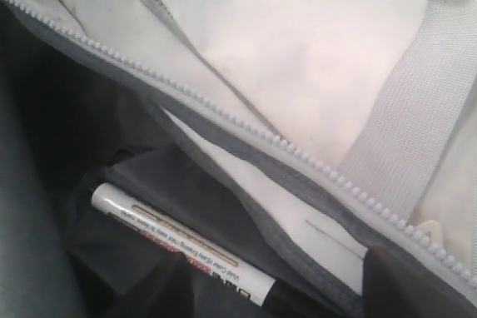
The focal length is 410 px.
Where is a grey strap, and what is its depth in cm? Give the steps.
Position in the image: (393, 158)
Edge pixels: (387, 79), (458, 117)
Apparent size = sqrt((458 - 387)**2 + (117 - 79)**2) = 81 px
Physical size ~ 4.0 cm
Distance from the camera = focal length * physical size / apparent size = 410 * 4.0 / 81 = 20.2 cm
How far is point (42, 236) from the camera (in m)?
0.183
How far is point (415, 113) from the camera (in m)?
0.198
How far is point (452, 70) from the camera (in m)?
0.198
